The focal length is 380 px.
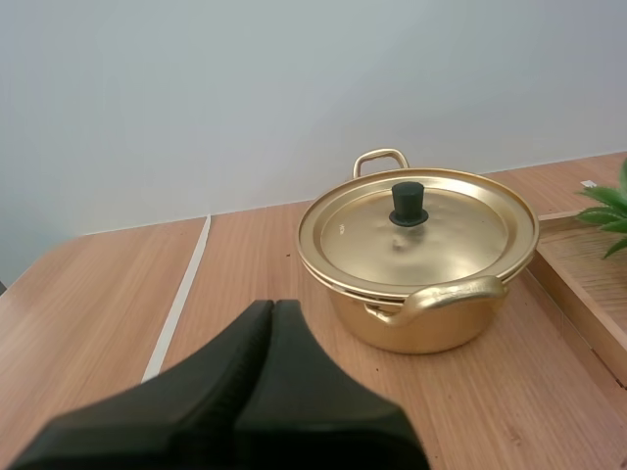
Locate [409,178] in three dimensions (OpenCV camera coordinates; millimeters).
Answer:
(79, -49, 341)

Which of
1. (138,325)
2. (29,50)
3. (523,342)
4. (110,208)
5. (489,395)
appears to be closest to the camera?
(489,395)

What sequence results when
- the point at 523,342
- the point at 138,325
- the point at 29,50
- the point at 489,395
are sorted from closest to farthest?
the point at 489,395 → the point at 523,342 → the point at 138,325 → the point at 29,50

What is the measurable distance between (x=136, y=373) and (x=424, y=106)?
401mm

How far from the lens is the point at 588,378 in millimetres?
238

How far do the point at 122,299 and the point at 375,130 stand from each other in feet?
1.104

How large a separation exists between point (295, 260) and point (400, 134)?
20.4 centimetres

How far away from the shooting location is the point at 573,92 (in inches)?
17.38

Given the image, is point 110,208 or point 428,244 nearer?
point 428,244

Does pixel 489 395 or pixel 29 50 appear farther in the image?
pixel 29 50

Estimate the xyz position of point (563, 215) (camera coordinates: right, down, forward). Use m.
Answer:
(0.222, -0.016, 0.345)

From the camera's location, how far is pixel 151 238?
484mm

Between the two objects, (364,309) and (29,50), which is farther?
(29,50)

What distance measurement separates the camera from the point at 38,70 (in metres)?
0.409

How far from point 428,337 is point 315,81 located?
12.02 inches

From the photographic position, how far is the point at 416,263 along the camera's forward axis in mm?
245

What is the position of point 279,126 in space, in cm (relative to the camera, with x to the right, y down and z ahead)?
(-4.8, -12.7, 45.2)

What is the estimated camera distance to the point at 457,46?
0.411m

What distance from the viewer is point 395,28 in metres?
0.399

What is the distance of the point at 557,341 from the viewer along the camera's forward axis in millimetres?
265

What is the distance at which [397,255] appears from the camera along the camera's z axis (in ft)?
0.834

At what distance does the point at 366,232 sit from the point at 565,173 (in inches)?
12.89

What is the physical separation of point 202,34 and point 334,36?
139 millimetres
